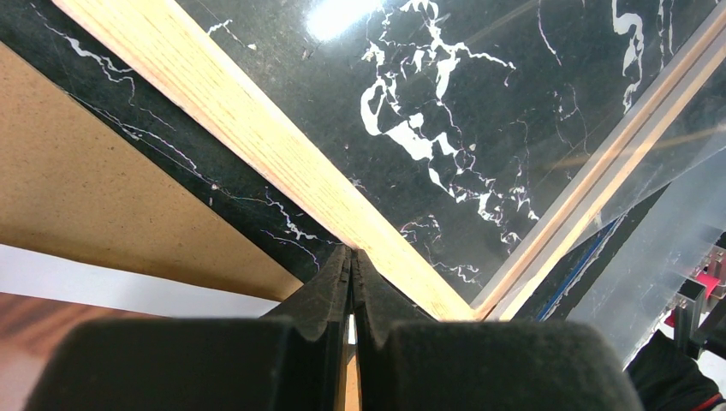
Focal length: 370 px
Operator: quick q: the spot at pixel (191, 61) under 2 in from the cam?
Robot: no
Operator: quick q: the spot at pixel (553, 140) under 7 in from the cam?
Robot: no
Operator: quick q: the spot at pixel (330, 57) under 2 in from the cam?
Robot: no
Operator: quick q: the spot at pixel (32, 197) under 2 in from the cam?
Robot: no
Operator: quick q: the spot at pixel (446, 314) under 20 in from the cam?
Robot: yes
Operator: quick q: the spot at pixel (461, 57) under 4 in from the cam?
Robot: no
